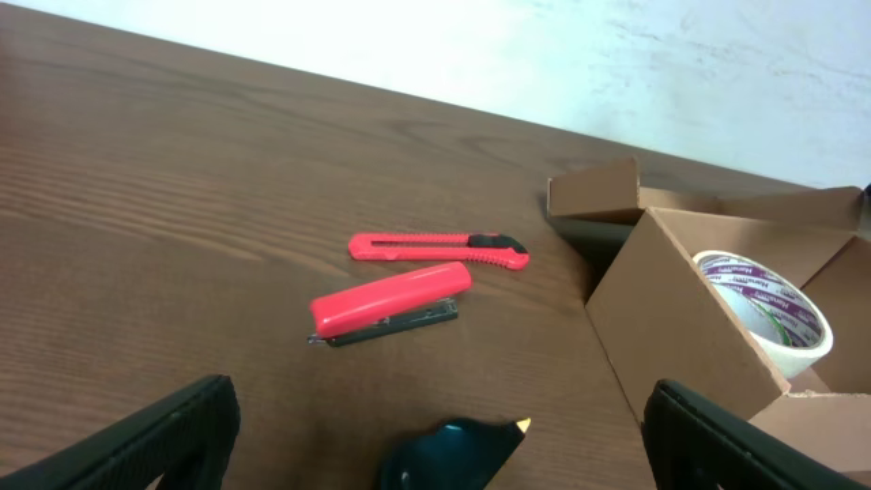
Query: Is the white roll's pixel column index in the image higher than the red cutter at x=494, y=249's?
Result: Yes.
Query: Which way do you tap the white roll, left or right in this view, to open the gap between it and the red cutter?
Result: Right.
